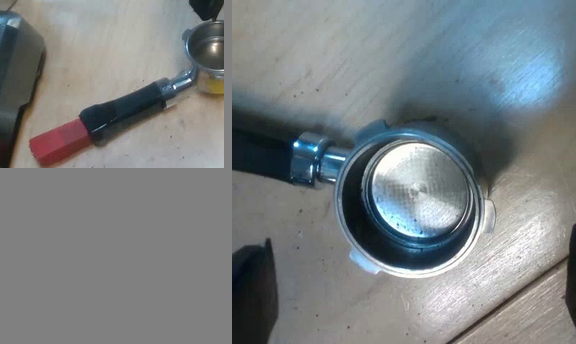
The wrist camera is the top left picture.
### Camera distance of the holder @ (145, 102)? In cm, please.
roughly 35.4 centimetres

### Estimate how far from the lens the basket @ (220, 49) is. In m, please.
roughly 0.376 metres

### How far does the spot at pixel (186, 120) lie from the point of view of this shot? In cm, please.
roughly 36.3 centimetres

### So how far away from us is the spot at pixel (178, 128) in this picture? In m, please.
roughly 0.361 metres

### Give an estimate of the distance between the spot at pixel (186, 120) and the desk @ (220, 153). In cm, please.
roughly 4.3 centimetres

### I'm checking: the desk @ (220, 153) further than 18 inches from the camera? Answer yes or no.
no

